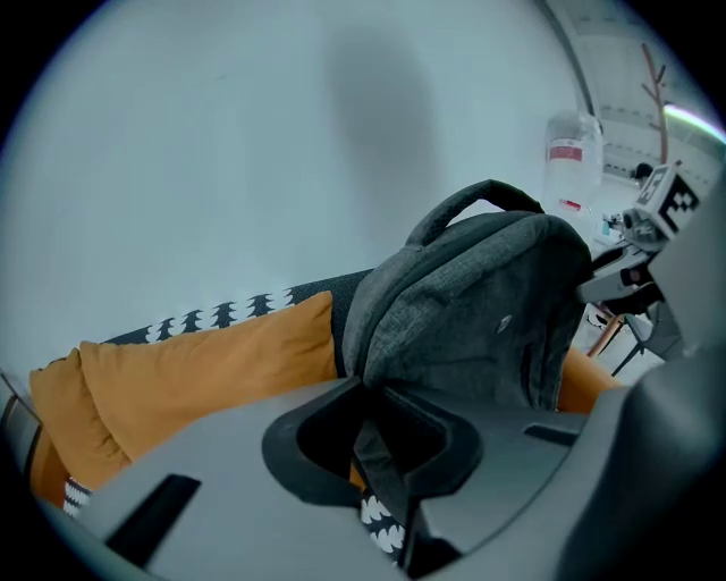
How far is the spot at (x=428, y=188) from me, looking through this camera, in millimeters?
316 millimeters
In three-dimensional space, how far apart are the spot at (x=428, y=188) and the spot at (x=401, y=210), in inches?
3.3 inches
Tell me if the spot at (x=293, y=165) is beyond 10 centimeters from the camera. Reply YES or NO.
YES
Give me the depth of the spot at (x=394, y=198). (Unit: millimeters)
298 millimeters
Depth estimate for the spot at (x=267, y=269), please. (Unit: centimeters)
26.6 centimeters
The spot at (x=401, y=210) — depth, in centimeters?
31.6 centimeters
